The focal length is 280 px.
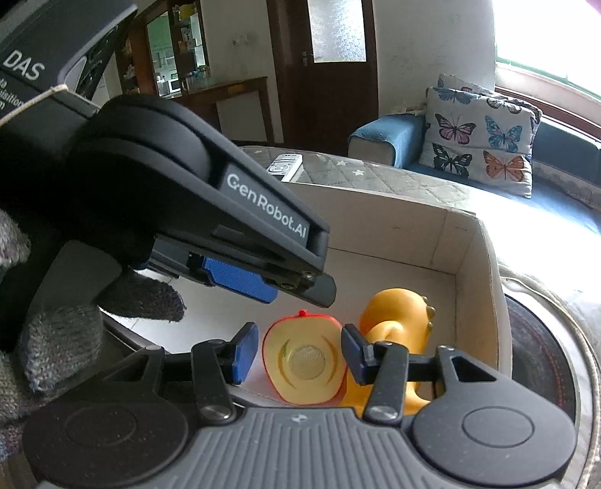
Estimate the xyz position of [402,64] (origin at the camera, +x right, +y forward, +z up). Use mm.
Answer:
(643, 1452, 1144)

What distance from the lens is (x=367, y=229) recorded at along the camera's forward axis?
0.26 m

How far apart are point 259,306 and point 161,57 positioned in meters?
4.50

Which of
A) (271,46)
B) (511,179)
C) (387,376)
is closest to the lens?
(387,376)

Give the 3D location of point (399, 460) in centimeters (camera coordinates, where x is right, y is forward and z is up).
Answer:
(1.8, 3.9, -3.9)

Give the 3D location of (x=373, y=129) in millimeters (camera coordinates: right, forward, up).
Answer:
(310, 1113, 490)

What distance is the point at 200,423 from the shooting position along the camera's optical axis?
0.166ft

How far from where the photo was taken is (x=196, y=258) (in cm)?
15.2

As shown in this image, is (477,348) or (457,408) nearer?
(457,408)

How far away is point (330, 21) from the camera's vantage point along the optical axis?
5.733ft

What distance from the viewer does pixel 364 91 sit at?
1.87 m

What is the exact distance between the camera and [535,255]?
0.26 m

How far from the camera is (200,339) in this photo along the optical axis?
0.695ft

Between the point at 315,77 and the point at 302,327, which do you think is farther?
the point at 315,77

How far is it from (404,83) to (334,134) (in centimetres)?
77.4

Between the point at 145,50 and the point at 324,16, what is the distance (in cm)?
284.4

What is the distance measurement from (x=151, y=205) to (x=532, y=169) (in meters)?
1.73

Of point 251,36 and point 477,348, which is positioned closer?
point 477,348

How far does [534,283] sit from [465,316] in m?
0.14

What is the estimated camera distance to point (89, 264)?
3.08 inches

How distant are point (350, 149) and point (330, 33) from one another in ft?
4.83

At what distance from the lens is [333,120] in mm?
2126

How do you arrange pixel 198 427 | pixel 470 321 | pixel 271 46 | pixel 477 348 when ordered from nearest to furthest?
pixel 198 427
pixel 477 348
pixel 470 321
pixel 271 46
